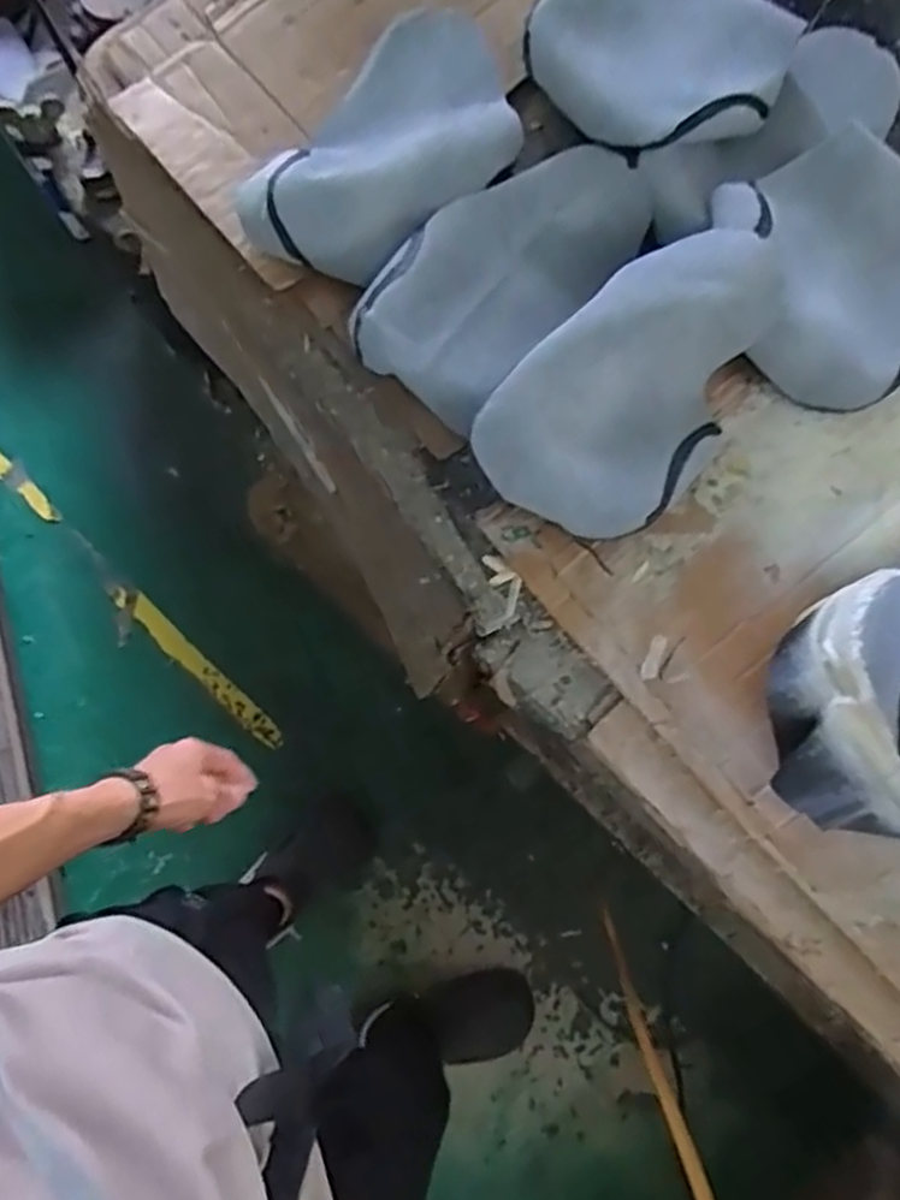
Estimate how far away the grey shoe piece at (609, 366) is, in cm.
67.1
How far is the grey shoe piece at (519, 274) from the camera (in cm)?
69.2
